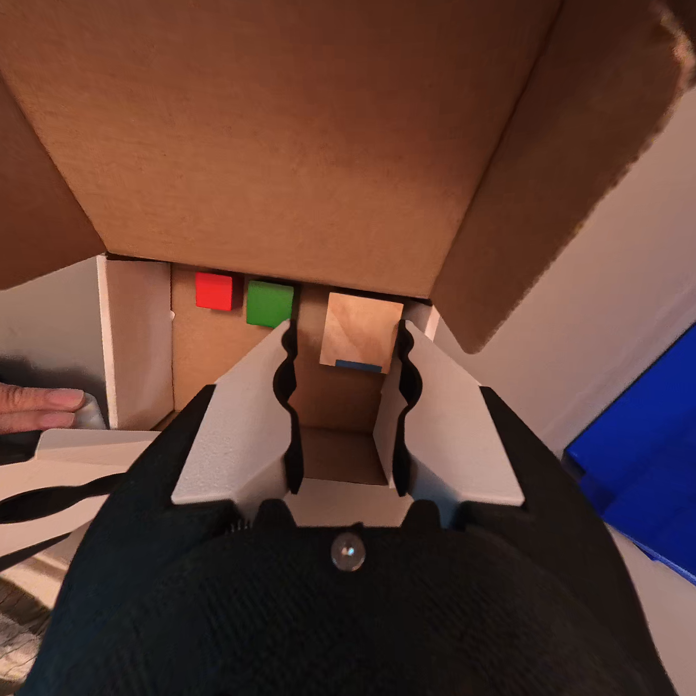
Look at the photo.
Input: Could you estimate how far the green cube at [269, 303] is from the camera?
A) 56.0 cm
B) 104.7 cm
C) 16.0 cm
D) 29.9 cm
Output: C
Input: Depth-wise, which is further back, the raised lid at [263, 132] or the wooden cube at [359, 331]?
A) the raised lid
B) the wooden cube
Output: B
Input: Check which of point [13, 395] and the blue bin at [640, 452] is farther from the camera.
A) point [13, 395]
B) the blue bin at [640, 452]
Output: B
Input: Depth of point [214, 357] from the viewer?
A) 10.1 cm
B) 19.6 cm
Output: B
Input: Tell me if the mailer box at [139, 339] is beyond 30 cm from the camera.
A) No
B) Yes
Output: A
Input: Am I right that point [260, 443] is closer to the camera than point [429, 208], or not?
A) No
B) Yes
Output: B
